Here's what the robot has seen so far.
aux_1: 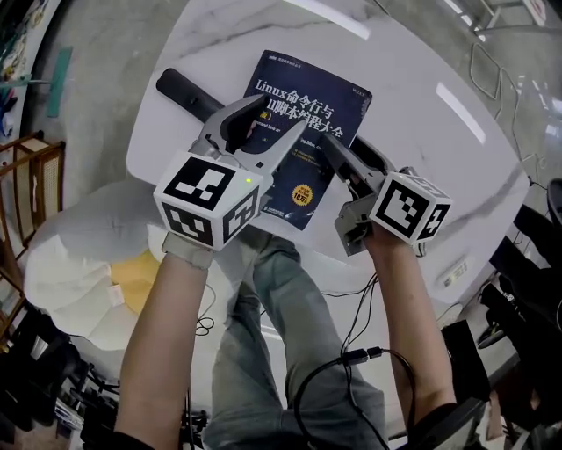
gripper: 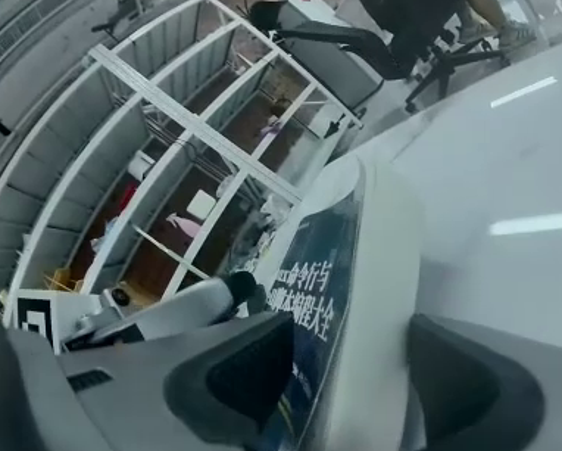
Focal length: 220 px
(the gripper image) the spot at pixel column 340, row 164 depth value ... 40 cm
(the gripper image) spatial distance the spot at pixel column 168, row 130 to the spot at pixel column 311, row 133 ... 140 cm
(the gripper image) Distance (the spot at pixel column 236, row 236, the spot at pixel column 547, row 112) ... 202 cm
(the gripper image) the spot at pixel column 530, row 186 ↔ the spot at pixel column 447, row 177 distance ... 7 cm
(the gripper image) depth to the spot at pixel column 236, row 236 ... 200 cm
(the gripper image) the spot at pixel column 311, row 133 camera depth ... 231 cm
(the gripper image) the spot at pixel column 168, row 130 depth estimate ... 180 cm
